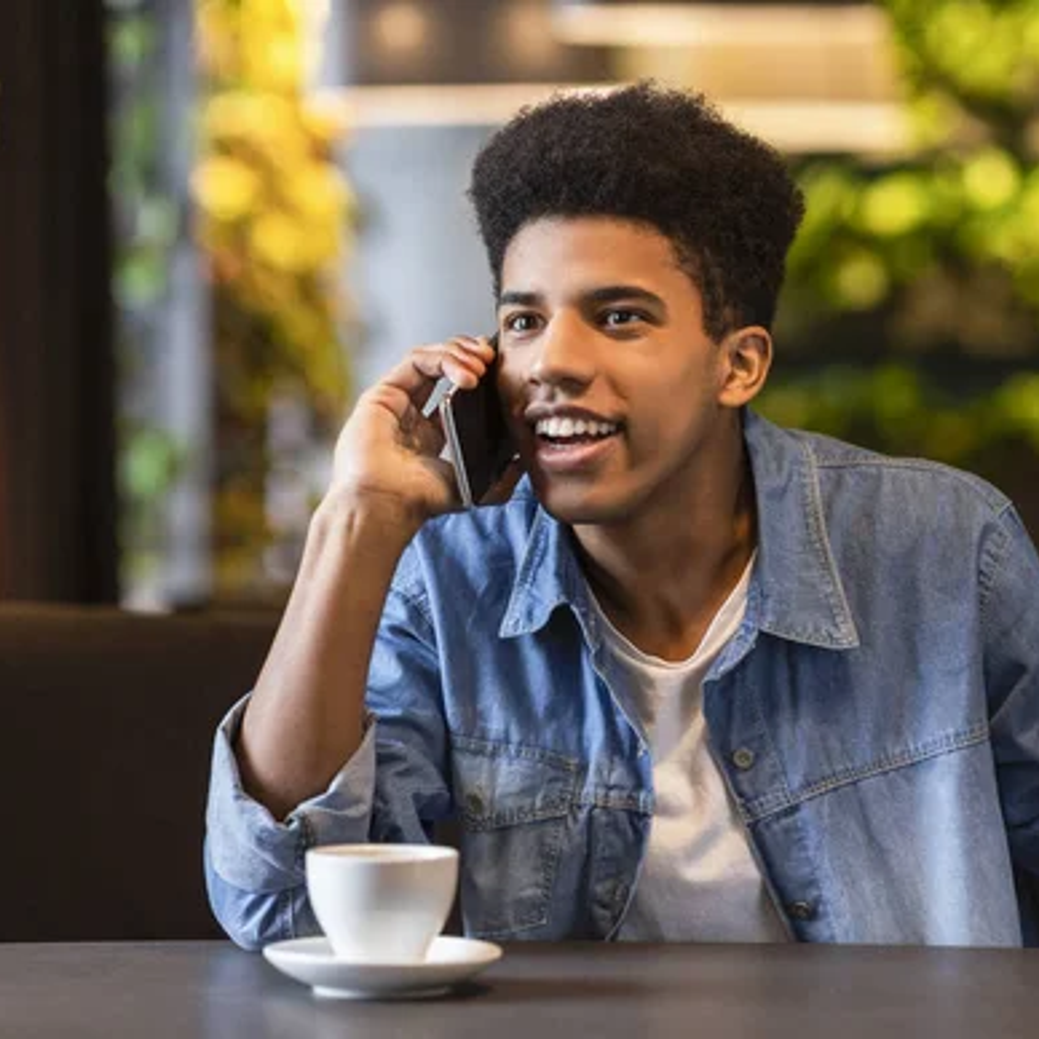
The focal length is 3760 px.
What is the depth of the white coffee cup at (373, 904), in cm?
206.6
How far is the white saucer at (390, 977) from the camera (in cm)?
205.7
